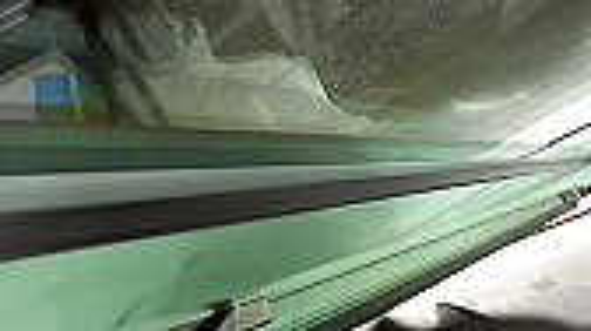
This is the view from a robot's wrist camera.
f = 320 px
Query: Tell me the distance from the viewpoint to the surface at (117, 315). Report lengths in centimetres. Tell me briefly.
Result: The camera is separated from the surface at (117, 315) by 17.5cm.
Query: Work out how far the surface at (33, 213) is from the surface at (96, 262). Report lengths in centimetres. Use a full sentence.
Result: The real-world distance between the surface at (33, 213) and the surface at (96, 262) is approximately 3.1cm.
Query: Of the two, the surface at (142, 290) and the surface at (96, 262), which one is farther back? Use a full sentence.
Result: Comparing the surface at (142, 290) with the surface at (96, 262), the object at greater depth is the surface at (142, 290).
